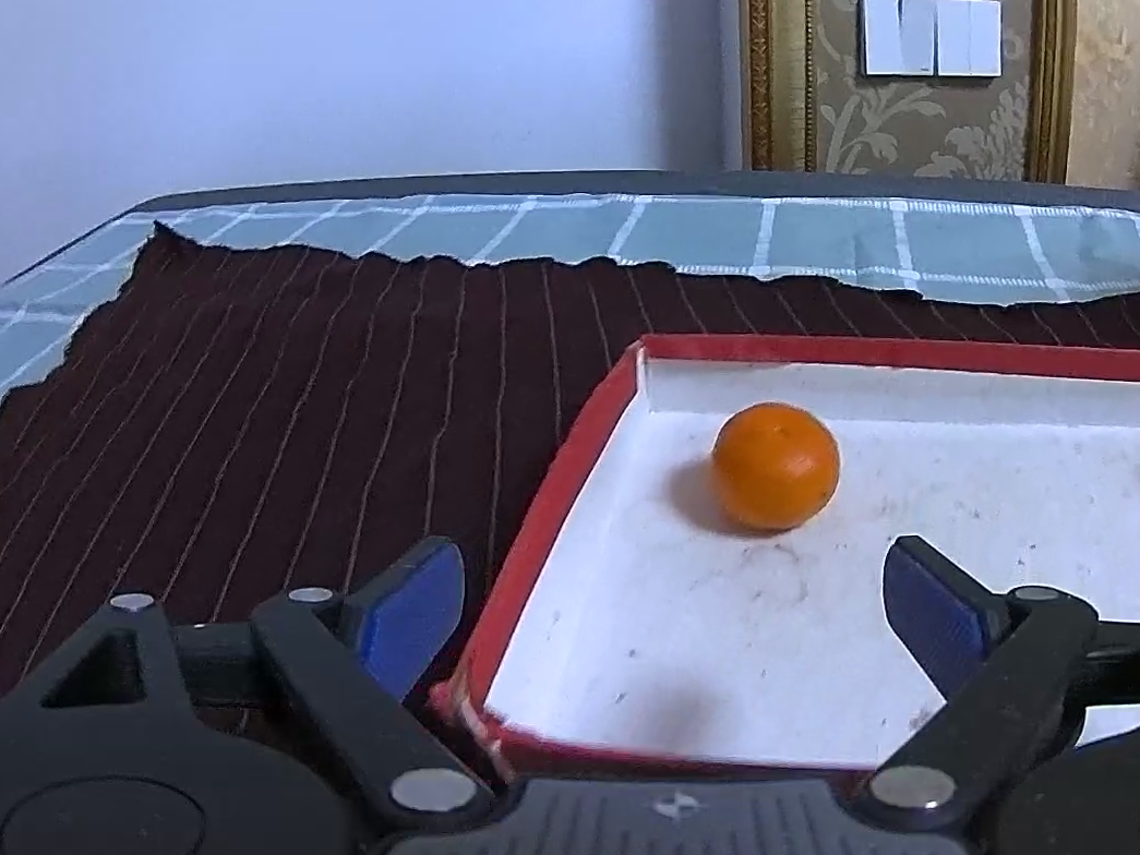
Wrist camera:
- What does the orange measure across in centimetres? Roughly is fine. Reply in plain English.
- I'd put it at 4 cm.
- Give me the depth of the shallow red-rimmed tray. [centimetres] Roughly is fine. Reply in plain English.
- Close to 23 cm.
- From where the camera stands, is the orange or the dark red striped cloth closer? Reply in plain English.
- The orange is the nearer one.
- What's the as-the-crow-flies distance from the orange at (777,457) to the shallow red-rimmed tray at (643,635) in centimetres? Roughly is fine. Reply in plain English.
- 7 cm or so.
